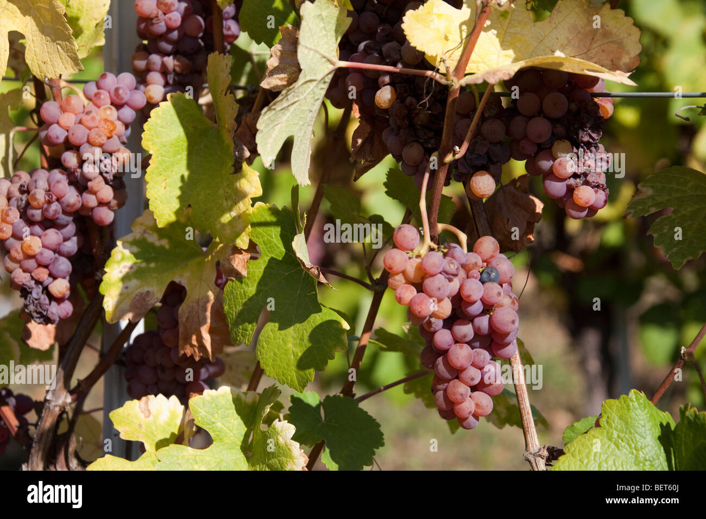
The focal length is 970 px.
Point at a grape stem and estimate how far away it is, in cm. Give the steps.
Position in the image: (393, 69)
Opposite edges: (336, 62), (447, 79)
Apparent span = √((447 - 336)² + (79 - 62)²) = 112 px
Real span ≈ 7.0 cm
Depth = focal length × real span / apparent span = 970 × 7.0 / 112 = 60.6 cm
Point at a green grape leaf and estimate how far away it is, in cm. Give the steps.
Position in the image: (199, 163)
Opposite edges: (209, 57), (212, 235)
Apparent span = √((212 - 209)² + (235 - 57)²) = 178 px
Real span ≈ 12.8 cm
Depth = focal length × real span / apparent span = 970 × 12.8 / 178 = 69.8 cm
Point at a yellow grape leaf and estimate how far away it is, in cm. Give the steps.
Position in the image: (145, 430)
Opposite edges: (87, 469), (178, 398)
Apparent span = √((178 - 87)² + (469 - 398)²) = 115 px
Real span ≈ 8.4 cm
Depth = focal length × real span / apparent span = 970 × 8.4 / 115 = 70.9 cm
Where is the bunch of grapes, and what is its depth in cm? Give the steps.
Position in the image: (458, 318)
Opposite edges: (410, 225), (484, 415)
Apparent span = √((484 - 410)² + (415 - 225)²) = 204 px
Real span ≈ 13.1 cm
Depth = focal length × real span / apparent span = 970 × 13.1 / 204 = 62.3 cm
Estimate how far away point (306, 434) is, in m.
0.727
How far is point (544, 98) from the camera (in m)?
0.637
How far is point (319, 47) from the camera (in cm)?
61.3
